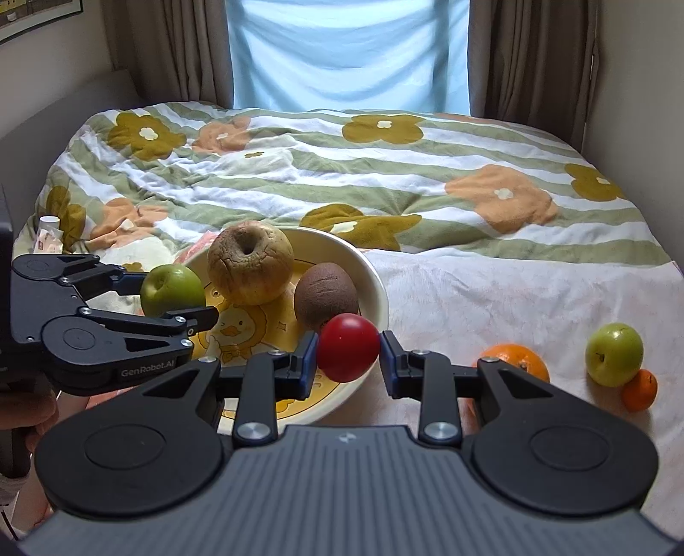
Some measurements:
> Taking x as the pixel column, increasing rightward, which object would argmax over x return: the red fruit at [350, 340] or the small orange at [514, 354]?
[A] the small orange [B] the red fruit
[A]
> Turning the picture a quarter turn counterclockwise, is the red fruit at [350, 340] then below or above the small orange at [514, 354]?
[A] above [B] below
[B]
